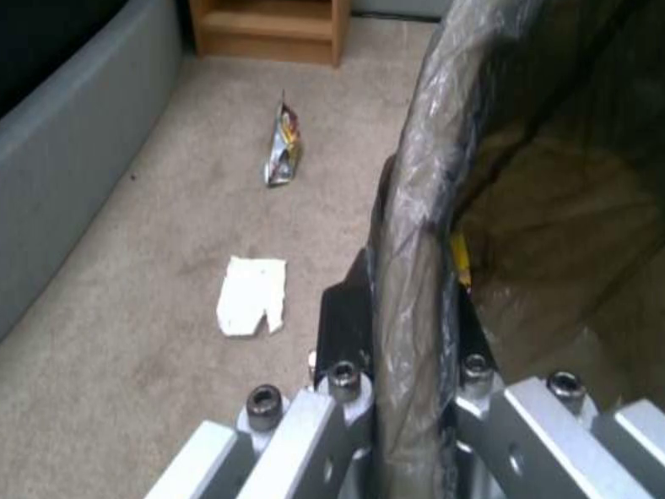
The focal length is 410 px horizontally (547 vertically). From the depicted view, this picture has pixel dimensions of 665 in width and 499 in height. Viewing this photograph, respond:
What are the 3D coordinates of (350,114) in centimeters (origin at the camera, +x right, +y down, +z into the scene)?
(4.7, -24.7, 102.8)

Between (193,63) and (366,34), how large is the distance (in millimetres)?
538

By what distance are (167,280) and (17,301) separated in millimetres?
205

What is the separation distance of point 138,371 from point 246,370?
149 millimetres

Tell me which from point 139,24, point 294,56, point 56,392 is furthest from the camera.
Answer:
point 294,56

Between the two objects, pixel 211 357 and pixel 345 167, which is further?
pixel 345 167

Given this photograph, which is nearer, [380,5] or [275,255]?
[275,255]

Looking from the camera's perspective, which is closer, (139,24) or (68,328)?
(68,328)

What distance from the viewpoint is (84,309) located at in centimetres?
65.4

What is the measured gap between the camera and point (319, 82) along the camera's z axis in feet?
3.713

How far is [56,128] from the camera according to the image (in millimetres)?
665

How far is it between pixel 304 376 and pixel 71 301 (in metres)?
0.380

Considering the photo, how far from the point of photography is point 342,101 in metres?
1.065

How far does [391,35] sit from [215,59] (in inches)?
21.63

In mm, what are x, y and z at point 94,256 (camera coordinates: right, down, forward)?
(-402, 9, 722)

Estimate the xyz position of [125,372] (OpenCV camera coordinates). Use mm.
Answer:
(-287, 129, 590)

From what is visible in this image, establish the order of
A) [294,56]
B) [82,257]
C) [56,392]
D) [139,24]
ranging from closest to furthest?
1. [56,392]
2. [82,257]
3. [139,24]
4. [294,56]

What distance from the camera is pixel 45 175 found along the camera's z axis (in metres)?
0.654

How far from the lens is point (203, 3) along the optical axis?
1193 mm

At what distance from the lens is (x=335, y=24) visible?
1146mm

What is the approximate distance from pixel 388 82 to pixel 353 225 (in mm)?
482

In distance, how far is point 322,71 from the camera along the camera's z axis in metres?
1.177

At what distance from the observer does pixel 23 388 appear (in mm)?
570
